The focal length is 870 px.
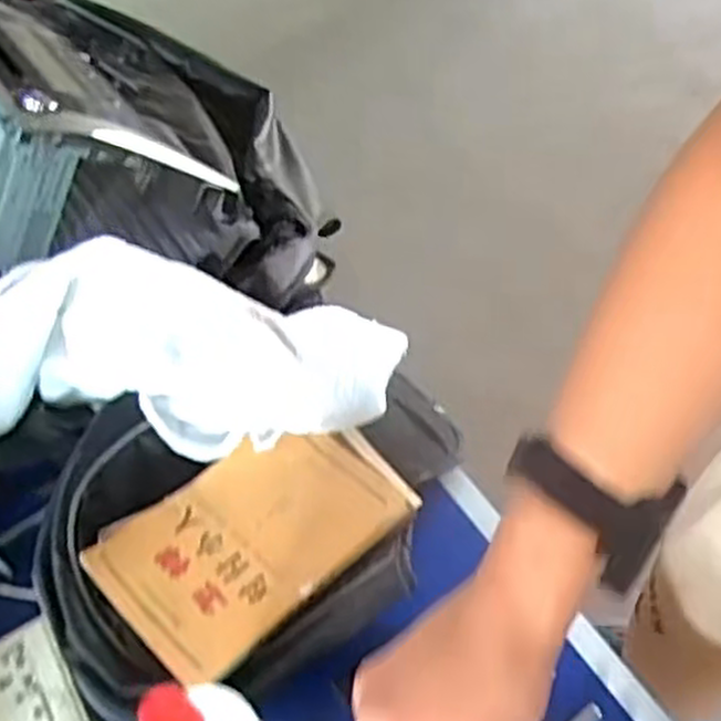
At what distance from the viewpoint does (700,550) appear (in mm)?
610

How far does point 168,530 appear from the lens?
0.67 meters

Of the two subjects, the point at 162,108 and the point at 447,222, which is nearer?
the point at 162,108

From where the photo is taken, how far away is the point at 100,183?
924 millimetres

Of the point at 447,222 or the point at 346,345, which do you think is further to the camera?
the point at 447,222

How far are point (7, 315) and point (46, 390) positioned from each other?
7.0 cm

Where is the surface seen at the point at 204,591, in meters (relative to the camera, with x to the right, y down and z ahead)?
(-0.110, 0.164, 0.628)

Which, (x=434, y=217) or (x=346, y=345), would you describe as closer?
(x=346, y=345)

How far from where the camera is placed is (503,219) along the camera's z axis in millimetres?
1958

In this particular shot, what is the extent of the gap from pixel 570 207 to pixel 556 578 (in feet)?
5.46

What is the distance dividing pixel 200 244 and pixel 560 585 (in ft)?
1.91

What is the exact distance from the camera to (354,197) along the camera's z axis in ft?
6.39

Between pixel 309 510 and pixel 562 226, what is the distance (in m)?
1.43

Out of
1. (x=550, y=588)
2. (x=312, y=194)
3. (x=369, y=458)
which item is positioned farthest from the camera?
(x=312, y=194)

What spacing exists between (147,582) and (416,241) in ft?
4.70

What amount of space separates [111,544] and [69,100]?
385mm

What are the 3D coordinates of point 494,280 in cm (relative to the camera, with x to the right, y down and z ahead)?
(31.0, -18.4, 196.8)

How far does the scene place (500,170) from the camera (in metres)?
1.92

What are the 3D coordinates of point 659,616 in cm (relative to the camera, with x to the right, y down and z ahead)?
(25.4, 21.7, 70.8)

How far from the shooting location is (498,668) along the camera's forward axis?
0.36m

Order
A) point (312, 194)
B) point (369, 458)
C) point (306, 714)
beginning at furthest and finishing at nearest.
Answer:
1. point (312, 194)
2. point (369, 458)
3. point (306, 714)

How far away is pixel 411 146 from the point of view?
1.90 m

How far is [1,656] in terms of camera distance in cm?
65.8
